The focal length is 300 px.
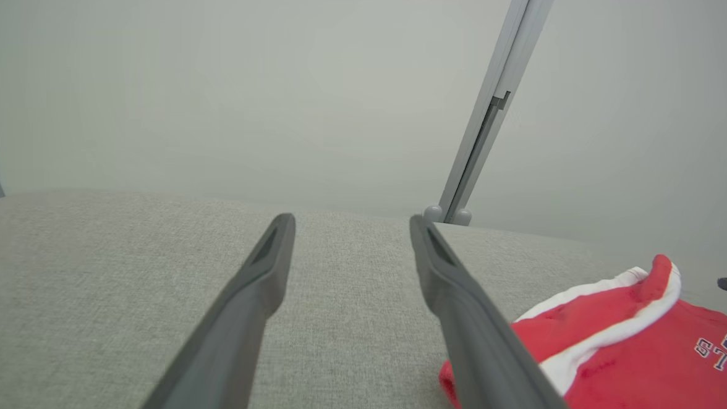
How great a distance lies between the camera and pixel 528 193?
2.254 ft

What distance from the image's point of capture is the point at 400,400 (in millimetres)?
176

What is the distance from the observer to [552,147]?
633 millimetres

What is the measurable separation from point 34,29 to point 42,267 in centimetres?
53.4

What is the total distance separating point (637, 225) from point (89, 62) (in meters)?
1.230

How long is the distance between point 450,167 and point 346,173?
221 millimetres

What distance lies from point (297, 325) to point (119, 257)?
0.161 metres

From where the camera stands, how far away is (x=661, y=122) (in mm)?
611

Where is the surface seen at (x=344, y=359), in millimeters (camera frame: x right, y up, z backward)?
(-12, -98, -192)

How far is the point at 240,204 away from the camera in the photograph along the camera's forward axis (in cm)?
34.6

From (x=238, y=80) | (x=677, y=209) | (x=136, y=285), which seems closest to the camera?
(x=136, y=285)

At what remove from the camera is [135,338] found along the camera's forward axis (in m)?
0.182

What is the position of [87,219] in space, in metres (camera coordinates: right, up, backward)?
(-0.263, -0.014, -0.280)

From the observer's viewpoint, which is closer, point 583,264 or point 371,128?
point 583,264

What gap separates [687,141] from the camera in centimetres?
63.5

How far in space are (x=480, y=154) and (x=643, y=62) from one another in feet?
1.123

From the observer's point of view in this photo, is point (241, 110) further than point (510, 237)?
Yes

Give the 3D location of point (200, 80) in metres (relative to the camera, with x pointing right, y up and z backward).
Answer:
(-0.291, 0.224, -0.534)

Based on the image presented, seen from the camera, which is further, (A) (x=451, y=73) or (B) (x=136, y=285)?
(A) (x=451, y=73)

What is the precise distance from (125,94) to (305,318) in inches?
22.97

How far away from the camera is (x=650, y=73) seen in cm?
56.1

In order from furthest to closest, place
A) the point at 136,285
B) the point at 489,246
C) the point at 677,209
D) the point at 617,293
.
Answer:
the point at 677,209 > the point at 489,246 > the point at 617,293 > the point at 136,285

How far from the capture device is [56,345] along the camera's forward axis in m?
0.169
